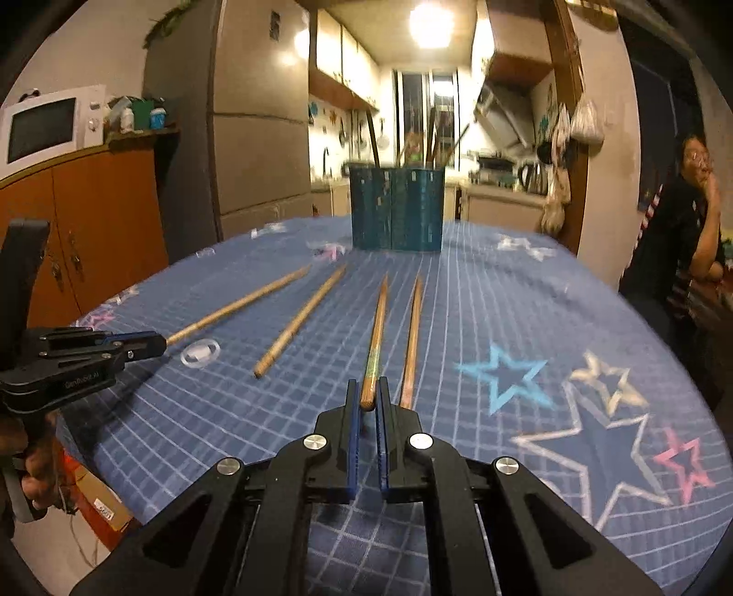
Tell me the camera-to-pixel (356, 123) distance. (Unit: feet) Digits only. 9.4
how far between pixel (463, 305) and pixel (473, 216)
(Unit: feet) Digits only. 4.5
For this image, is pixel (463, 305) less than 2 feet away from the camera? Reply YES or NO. YES
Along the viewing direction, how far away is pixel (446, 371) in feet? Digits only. 0.6
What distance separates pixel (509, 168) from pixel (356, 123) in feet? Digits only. 6.7
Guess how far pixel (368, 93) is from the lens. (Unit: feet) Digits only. 7.5
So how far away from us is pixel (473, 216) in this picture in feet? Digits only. 4.7
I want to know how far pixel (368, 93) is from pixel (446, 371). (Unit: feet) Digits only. 10.3
